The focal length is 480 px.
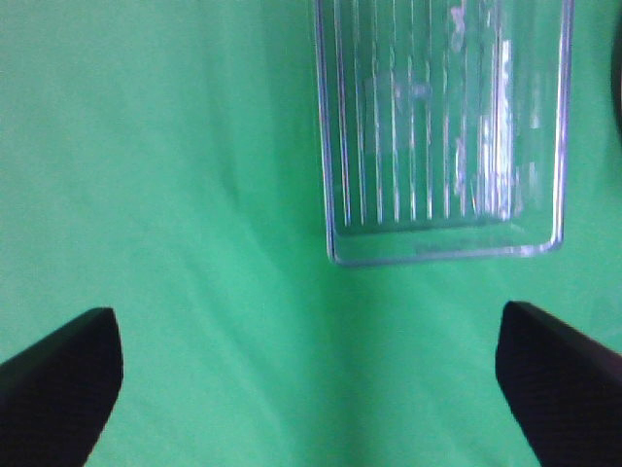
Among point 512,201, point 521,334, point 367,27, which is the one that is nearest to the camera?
point 521,334

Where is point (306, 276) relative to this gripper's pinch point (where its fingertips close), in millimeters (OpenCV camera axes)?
(-2, 11, 199)

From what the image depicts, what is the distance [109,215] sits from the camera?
302 millimetres

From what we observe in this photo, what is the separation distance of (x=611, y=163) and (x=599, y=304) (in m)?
0.10

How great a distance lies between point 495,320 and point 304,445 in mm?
160

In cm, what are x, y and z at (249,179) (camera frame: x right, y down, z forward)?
(-3.8, -2.1, 30.4)

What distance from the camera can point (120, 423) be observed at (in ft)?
1.08

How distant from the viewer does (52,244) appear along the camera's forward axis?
0.993 feet

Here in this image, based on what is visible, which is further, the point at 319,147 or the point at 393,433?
the point at 393,433

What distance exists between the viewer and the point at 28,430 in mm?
83

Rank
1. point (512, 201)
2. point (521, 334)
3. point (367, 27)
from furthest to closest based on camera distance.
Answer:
point (512, 201) → point (367, 27) → point (521, 334)

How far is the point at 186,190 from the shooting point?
30.2 centimetres

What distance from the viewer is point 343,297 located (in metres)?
0.32

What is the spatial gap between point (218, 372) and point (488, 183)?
0.723 feet

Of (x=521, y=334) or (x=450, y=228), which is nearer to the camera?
(x=521, y=334)

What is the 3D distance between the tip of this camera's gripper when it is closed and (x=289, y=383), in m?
0.23

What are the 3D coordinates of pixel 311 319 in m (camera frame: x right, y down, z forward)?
(0.002, 0.073, 0.326)

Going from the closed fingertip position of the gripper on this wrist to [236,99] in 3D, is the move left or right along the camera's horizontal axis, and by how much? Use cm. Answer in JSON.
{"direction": "left", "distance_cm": 4.4}

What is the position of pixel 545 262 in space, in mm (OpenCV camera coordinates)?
(162, 34, 331)

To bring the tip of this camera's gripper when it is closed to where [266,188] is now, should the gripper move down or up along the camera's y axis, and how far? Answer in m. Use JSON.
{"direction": "up", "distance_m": 0.047}

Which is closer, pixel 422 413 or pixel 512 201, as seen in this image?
pixel 512 201

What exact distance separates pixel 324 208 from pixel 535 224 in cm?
14.4

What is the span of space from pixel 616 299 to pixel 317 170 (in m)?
0.23

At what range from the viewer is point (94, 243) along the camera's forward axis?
0.999ft

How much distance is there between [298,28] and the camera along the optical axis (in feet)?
0.94

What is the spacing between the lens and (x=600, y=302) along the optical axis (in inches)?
13.37

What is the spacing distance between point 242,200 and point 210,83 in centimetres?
7.4
